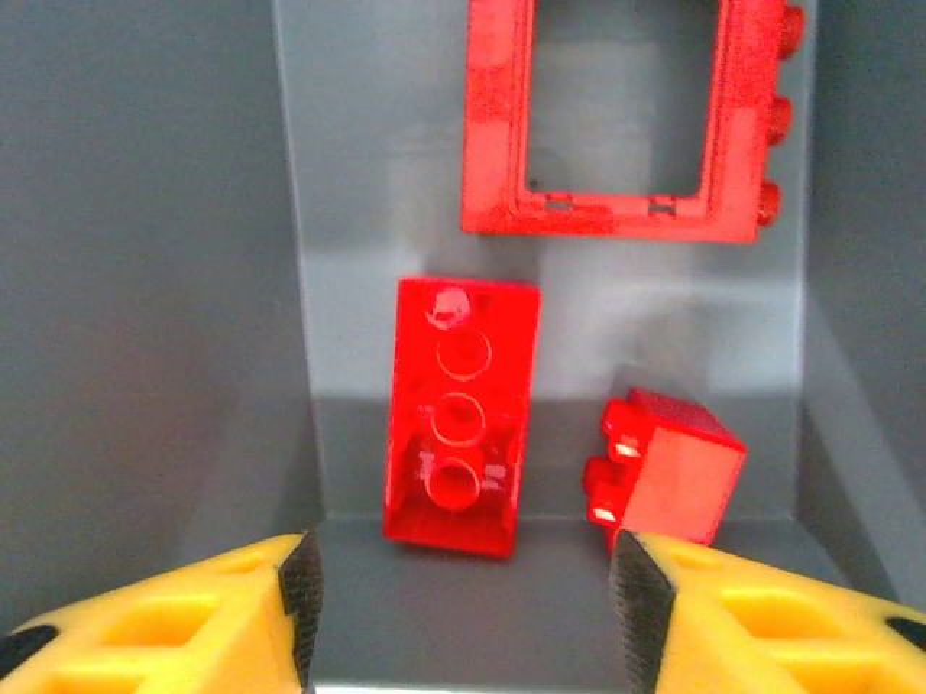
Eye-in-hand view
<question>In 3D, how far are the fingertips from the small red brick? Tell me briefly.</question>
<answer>About 5cm.</answer>
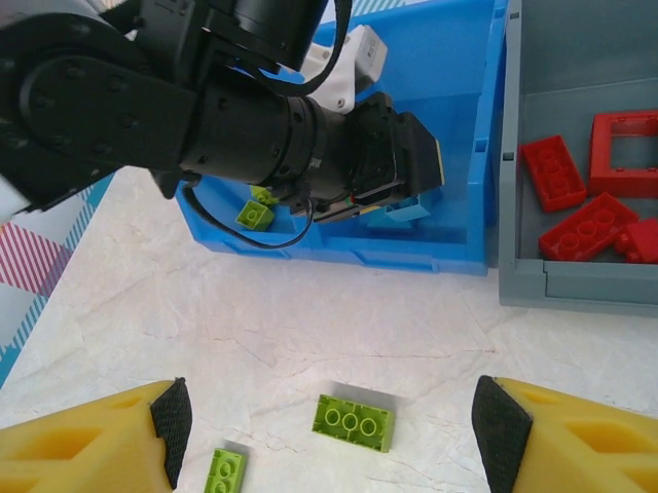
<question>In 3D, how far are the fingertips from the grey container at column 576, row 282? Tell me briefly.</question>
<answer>About 25cm.</answer>
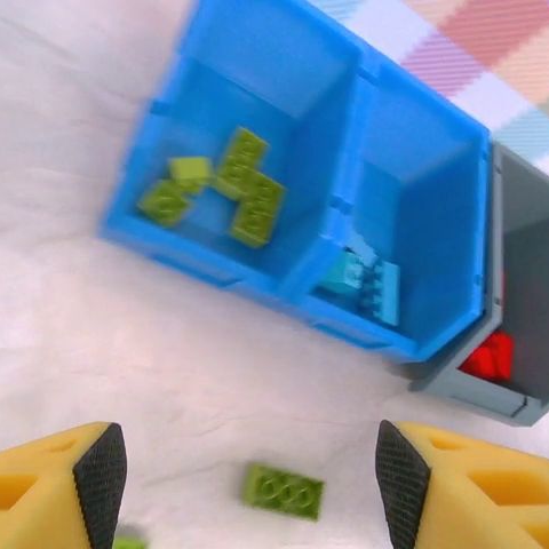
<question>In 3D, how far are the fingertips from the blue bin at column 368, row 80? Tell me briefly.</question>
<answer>About 37cm.</answer>
